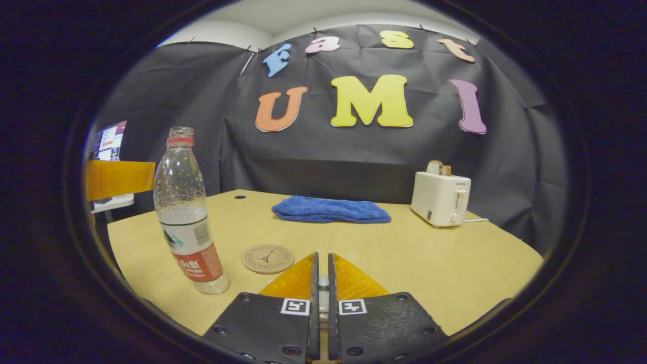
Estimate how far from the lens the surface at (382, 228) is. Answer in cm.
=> around 41.4 cm
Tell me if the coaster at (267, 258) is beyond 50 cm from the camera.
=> no
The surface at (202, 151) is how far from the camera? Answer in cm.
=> around 74.1 cm
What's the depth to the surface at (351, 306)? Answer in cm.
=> around 6.5 cm
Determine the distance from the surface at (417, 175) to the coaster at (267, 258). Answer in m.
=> around 0.553 m
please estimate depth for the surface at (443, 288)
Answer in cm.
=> around 15.5 cm
